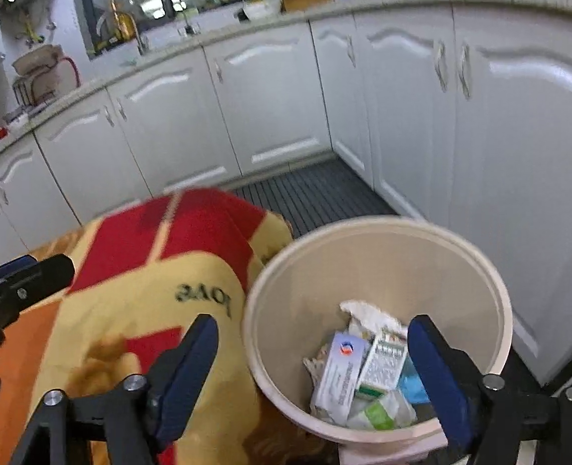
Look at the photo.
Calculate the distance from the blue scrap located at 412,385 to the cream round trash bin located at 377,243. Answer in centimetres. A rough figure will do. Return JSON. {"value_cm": 20}
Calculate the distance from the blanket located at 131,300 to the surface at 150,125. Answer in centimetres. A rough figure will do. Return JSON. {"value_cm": 121}
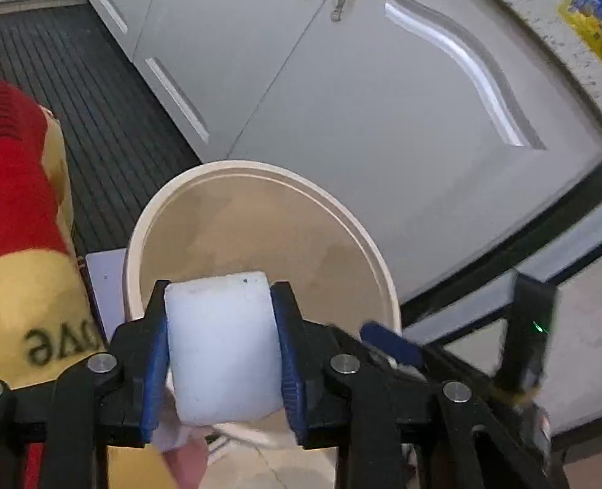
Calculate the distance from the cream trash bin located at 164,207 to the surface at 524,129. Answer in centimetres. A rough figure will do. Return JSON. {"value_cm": 44}
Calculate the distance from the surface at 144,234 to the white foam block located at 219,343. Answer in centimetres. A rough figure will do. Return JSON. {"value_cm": 20}
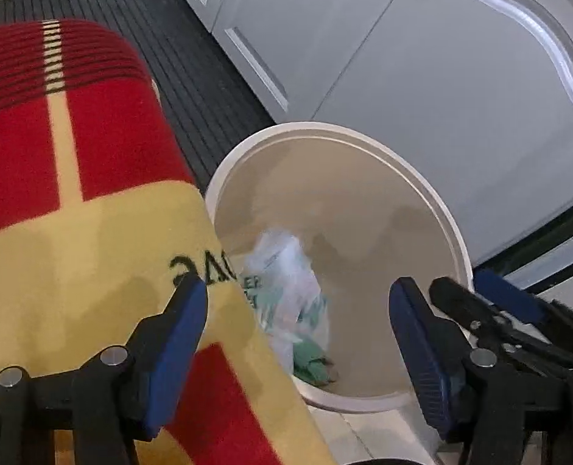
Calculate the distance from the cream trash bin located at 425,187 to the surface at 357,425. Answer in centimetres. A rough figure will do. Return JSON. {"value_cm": 52}
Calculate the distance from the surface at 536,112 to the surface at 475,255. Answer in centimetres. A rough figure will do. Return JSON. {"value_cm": 28}
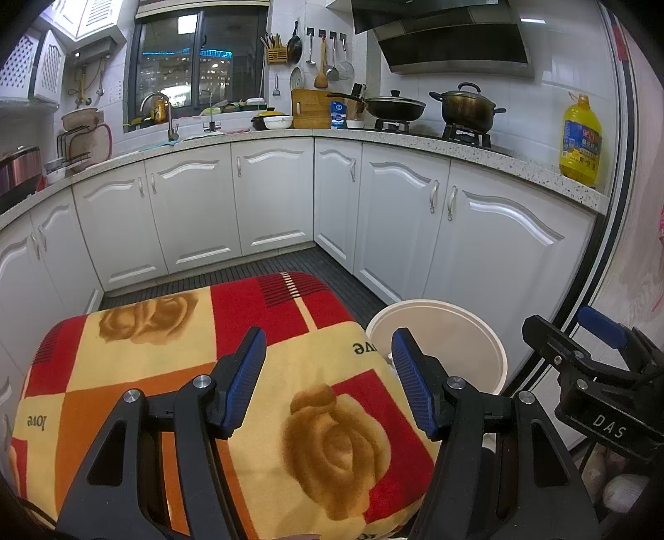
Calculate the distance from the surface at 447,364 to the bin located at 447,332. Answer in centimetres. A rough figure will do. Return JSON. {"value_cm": 9}
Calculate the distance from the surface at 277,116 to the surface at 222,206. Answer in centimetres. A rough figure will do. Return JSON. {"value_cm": 62}
